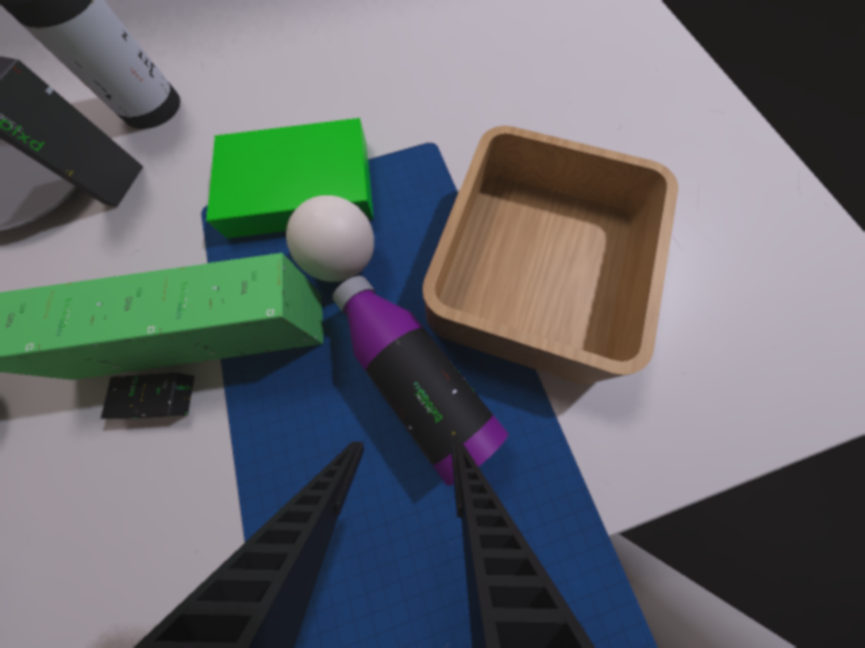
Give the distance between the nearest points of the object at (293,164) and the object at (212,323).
0.070 m
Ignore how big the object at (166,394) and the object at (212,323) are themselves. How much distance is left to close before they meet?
0.006 m
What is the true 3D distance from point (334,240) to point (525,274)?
0.157 m
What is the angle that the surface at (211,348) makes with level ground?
90 deg
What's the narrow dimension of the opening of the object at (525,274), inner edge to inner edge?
0.139 m
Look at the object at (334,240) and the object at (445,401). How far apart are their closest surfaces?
0.009 m
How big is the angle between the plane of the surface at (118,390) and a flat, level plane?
0 deg
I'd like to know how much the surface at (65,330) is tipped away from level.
0 deg
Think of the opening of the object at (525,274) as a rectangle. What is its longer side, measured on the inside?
0.158 m
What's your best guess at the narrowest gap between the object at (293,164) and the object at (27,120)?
0.093 m
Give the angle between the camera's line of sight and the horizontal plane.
73 deg
